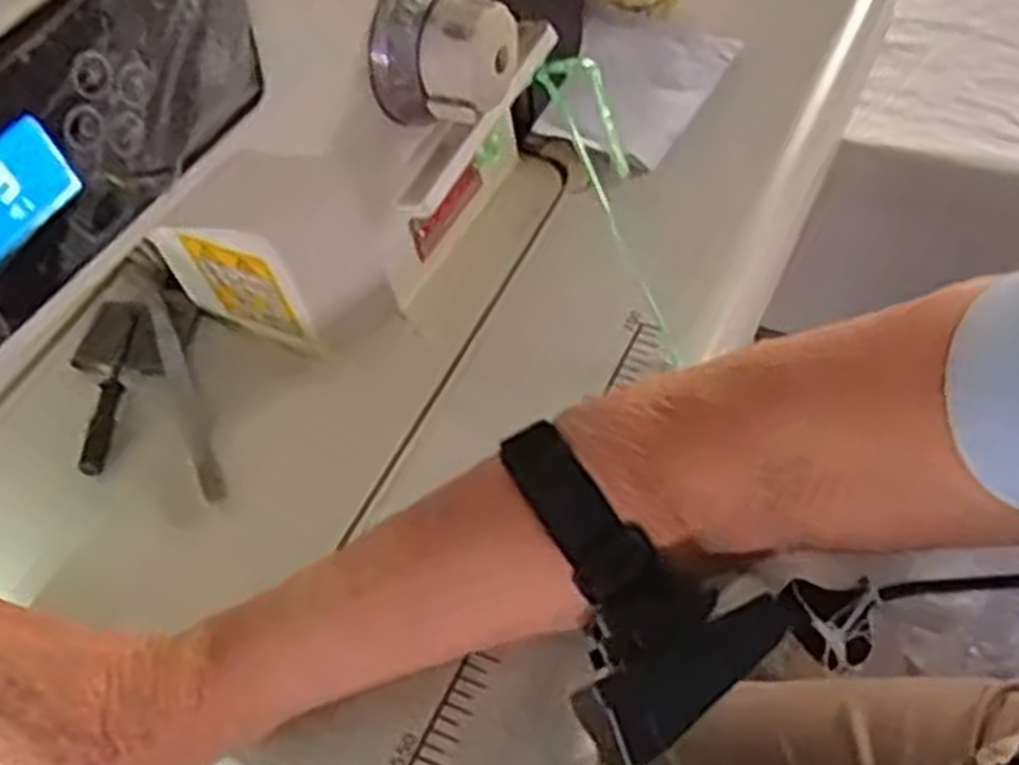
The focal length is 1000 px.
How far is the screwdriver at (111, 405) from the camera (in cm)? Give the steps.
Edges: (130, 315), (88, 476)
True size across the line of sight ≈ 7.1 cm
Size in the image = sqrt((130 - 88)^2 + (476 - 315)^2) = 166 px
Distance from the camera = focal length * true size / size in the image = 1000 * 7.1 / 166 = 42.8 cm
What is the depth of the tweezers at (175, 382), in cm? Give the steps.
Edges: (132, 262), (219, 501)
True size across the line of sight ≈ 11.0 cm
Size in the image = sqrt((219 - 132)^2 + (501 - 262)^2) = 254 px
Distance from the camera = focal length * true size / size in the image = 1000 * 11.0 / 254 = 43.3 cm
